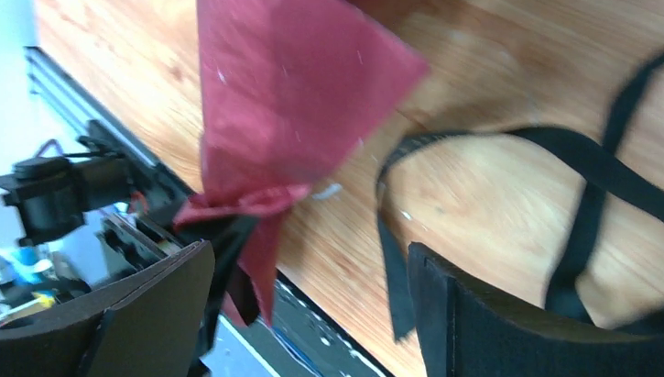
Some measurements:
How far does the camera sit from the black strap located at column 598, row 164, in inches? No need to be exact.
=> approx. 8 inches
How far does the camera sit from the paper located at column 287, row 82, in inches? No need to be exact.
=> approx. 5 inches
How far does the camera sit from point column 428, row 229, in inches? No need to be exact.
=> approx. 11 inches
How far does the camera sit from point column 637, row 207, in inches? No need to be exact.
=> approx. 8 inches
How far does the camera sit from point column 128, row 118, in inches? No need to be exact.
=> approx. 19 inches
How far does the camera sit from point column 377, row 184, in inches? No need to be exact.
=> approx. 11 inches
